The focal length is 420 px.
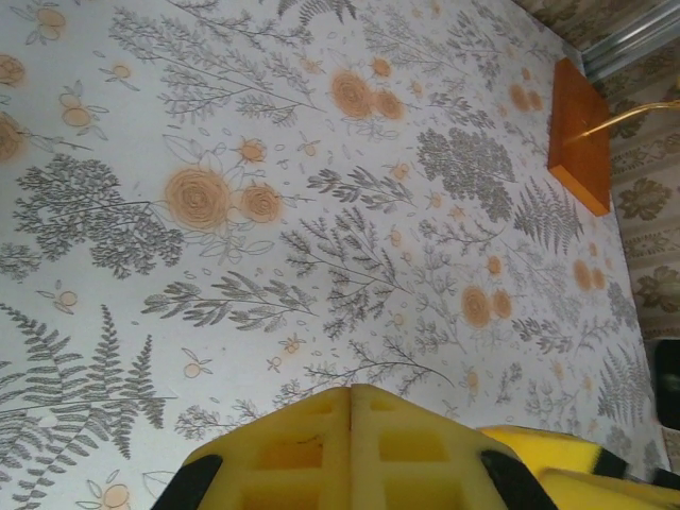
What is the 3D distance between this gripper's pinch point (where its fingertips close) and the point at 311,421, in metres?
0.021

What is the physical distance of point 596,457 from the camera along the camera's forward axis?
0.187 meters

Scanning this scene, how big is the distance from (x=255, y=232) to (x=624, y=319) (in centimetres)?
52.2

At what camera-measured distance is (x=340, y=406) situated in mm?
80

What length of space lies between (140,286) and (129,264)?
0.045 ft

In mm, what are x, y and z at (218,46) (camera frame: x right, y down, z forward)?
(-90, -150, 294)

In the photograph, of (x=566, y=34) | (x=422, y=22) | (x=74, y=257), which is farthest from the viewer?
(x=566, y=34)

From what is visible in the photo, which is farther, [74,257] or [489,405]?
[489,405]

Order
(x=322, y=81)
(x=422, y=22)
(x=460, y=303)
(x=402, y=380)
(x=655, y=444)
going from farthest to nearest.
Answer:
(x=655, y=444) → (x=422, y=22) → (x=460, y=303) → (x=322, y=81) → (x=402, y=380)

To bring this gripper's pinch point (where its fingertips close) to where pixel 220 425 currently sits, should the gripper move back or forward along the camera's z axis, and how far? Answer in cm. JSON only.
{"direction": "forward", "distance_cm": 14.1}

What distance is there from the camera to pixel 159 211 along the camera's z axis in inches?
9.61

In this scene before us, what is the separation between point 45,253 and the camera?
207 mm

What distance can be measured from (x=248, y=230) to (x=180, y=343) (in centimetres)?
8.3

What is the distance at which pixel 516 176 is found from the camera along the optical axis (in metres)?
0.479

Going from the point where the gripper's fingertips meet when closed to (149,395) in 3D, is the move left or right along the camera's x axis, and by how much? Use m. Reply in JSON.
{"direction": "left", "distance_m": 0.105}

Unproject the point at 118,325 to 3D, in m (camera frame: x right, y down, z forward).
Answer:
(-0.119, 0.037, 0.218)

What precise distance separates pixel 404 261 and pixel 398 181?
7.4 centimetres

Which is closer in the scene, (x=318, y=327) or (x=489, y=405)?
(x=318, y=327)

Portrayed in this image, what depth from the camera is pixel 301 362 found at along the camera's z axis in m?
0.272

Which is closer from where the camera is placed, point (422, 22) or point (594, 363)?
point (422, 22)

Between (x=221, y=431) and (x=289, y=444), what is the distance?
18.5 centimetres

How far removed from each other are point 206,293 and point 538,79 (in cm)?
55.2

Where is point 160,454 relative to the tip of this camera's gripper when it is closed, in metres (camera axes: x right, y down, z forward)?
(-0.098, 0.070, 0.121)

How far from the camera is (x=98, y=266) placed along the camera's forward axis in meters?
0.219

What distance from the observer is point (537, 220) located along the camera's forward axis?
1.579ft

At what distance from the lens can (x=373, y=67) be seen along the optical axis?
0.383 m

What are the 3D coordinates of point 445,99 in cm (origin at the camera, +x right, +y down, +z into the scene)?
(10.8, -16.5, 43.5)
